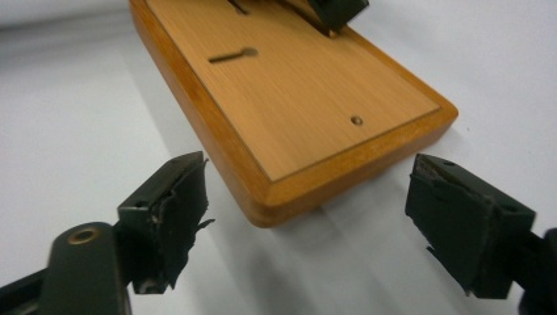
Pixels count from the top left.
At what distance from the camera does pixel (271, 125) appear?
5.0 in
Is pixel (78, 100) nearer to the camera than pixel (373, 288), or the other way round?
pixel (373, 288)
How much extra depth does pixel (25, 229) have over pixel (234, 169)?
1.1 in
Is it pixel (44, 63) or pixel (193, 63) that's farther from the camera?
pixel (44, 63)
